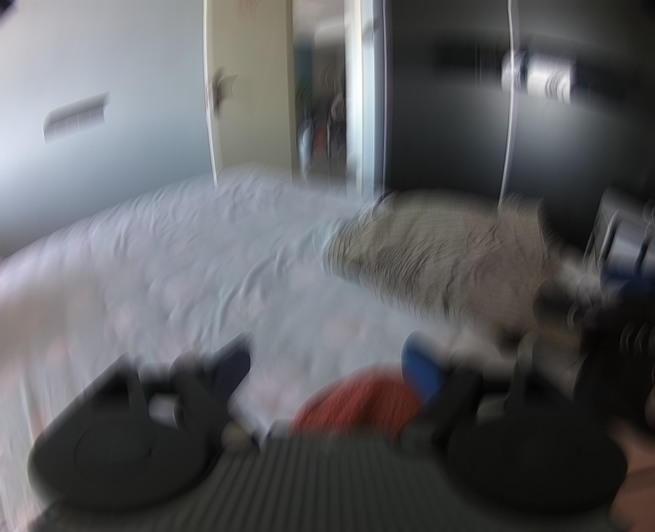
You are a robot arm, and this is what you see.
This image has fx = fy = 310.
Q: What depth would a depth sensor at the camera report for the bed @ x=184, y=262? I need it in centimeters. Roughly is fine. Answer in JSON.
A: {"value_cm": 67}
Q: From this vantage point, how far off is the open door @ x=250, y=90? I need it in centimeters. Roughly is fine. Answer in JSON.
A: {"value_cm": 190}
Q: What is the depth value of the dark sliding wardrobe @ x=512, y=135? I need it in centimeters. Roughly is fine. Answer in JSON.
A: {"value_cm": 129}
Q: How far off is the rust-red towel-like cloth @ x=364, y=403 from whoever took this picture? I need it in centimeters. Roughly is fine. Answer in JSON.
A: {"value_cm": 18}
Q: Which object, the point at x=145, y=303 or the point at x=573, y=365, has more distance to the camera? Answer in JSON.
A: {"value": "point at x=145, y=303"}
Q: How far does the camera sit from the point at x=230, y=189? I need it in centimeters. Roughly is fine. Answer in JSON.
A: {"value_cm": 118}
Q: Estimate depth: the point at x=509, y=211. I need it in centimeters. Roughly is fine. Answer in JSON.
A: {"value_cm": 54}
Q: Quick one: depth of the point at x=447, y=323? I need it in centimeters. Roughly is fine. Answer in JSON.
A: {"value_cm": 48}
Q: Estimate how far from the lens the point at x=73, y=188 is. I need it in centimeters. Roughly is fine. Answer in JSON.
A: {"value_cm": 135}
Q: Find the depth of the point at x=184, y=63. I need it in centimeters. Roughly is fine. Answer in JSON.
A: {"value_cm": 152}
